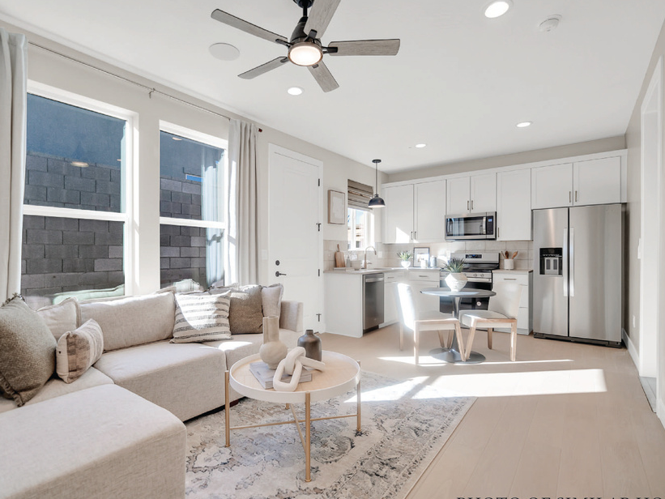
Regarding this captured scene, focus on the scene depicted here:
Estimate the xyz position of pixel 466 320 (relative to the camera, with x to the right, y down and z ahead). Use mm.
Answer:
(1409, 753, 3934)

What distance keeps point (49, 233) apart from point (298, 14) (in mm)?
2283

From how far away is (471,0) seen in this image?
7.13ft

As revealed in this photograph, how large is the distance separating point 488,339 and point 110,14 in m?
4.52

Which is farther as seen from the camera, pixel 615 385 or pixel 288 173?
pixel 288 173

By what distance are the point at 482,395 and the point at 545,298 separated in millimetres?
2529

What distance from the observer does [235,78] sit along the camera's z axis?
10.1ft

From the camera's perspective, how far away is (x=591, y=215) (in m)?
4.51

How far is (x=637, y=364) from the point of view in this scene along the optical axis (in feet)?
11.9

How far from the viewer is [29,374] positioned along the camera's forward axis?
163cm

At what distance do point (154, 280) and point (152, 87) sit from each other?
1661 mm

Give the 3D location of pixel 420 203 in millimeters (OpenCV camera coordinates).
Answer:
(1425, -748, 6062)

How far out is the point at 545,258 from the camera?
4870 mm

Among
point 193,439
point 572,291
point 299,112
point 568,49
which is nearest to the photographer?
point 193,439

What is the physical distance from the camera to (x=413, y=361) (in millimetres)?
3738

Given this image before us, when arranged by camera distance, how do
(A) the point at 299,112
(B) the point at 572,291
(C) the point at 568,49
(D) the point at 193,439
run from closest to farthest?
(D) the point at 193,439 < (C) the point at 568,49 < (A) the point at 299,112 < (B) the point at 572,291

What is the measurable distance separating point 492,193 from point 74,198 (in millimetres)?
5176

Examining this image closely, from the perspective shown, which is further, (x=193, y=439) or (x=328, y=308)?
(x=328, y=308)

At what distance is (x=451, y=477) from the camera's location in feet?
6.04

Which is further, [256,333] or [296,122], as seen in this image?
[296,122]

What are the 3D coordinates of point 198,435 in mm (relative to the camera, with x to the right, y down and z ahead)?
(-829, 1146, 2173)

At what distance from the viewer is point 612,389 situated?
3.07m

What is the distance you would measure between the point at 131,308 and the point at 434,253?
481cm
